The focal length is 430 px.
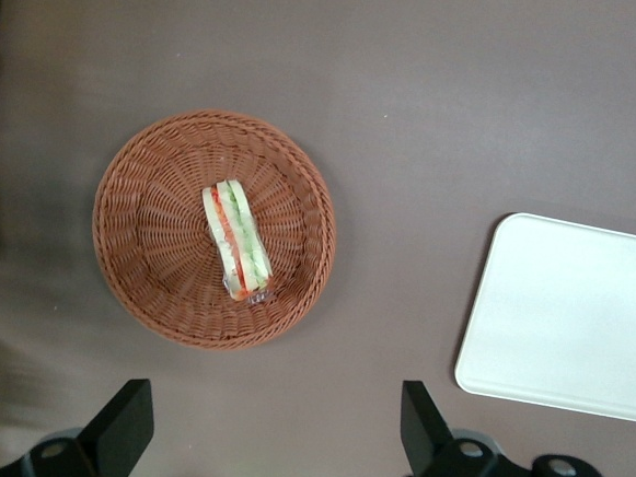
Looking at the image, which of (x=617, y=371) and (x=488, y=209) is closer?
(x=488, y=209)

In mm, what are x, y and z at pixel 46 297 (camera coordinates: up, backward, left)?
(-80, -570, 372)

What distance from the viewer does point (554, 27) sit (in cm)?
52.6

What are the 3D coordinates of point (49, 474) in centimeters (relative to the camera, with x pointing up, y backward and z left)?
(-5.4, -9.4, 6.1)

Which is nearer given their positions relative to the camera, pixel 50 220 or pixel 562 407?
pixel 50 220

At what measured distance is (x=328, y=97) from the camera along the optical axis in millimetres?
534

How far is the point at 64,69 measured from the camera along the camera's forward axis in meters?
0.520

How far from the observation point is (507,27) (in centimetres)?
52.5

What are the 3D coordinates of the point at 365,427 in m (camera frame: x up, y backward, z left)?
(-0.278, -0.617, -0.069)

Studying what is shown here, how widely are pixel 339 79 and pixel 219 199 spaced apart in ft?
0.690

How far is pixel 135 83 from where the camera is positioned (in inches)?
20.68

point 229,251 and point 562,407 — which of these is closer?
point 229,251

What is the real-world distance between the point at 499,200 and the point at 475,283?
116 mm

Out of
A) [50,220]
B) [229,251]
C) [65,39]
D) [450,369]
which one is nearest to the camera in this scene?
[229,251]

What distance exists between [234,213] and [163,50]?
0.733 ft

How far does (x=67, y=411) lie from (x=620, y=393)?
0.805 metres

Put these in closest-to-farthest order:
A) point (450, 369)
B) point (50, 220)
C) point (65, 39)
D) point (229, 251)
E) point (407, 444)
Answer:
point (407, 444), point (229, 251), point (65, 39), point (50, 220), point (450, 369)

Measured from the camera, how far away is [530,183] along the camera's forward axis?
0.558 metres

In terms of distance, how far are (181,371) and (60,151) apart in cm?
33.4

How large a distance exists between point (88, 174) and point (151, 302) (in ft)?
0.605

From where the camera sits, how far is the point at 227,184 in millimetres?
514

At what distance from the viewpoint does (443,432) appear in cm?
11.4

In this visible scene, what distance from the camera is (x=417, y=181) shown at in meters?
0.555
